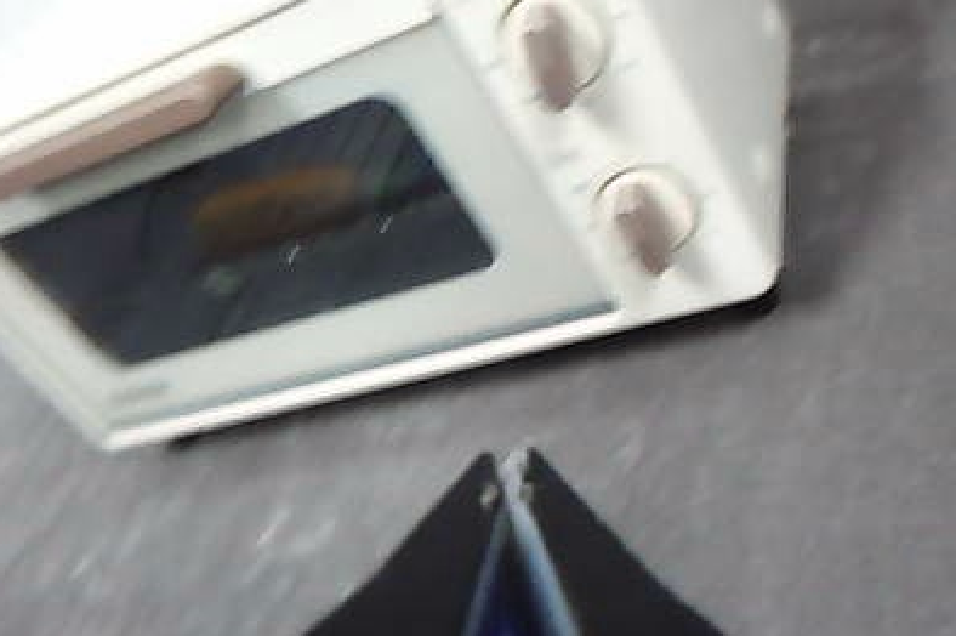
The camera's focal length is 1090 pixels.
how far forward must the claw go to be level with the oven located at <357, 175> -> 28.5 cm
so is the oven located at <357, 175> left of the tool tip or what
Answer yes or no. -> yes
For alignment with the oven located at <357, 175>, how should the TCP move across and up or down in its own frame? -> left by 5.7 cm, then down by 4.5 cm
